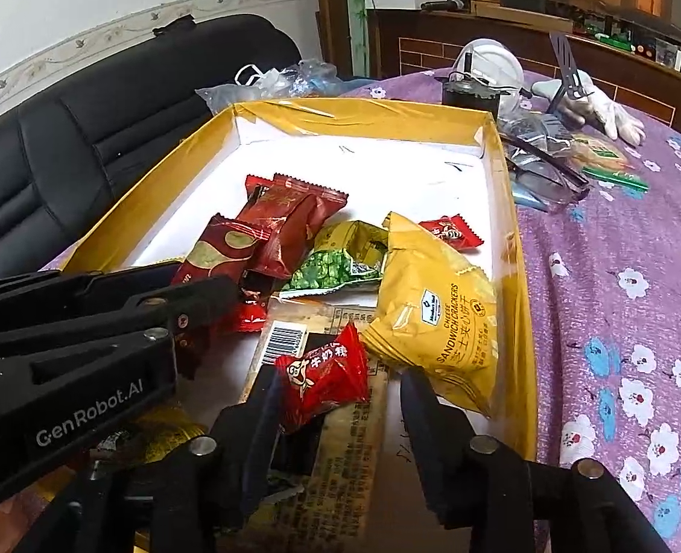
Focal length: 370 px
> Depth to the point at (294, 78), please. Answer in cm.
102.8 cm.
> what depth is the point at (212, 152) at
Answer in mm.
293 mm.
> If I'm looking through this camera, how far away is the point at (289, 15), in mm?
1408 mm.
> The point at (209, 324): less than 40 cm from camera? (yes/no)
Yes.
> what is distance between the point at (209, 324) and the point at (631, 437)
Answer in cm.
19.9 cm.
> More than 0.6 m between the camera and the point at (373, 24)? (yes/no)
Yes.
